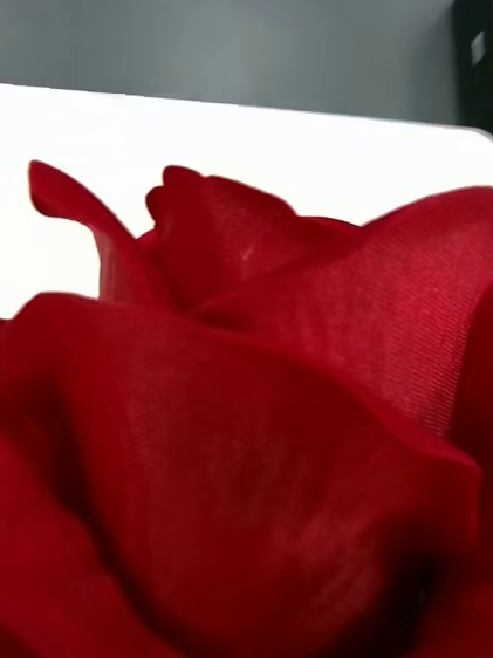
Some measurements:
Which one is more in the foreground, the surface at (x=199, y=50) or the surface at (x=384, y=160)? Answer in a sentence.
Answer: Of the surface at (x=199, y=50) and the surface at (x=384, y=160), the camera is closer to the surface at (x=384, y=160).
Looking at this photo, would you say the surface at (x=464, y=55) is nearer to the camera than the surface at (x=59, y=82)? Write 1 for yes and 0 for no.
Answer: 0
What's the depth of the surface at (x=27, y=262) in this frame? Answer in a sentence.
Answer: From the look of it, the surface at (x=27, y=262) is 11.1 in from the camera.
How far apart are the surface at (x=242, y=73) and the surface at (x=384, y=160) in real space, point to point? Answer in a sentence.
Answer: The direct distance between the surface at (x=242, y=73) and the surface at (x=384, y=160) works out to 43.4 in.
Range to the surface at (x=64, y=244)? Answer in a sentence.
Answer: From the look of it, the surface at (x=64, y=244) is 11.4 in from the camera.
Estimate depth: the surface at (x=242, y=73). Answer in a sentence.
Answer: The z-distance from the camera to the surface at (x=242, y=73) is 51.5 in.
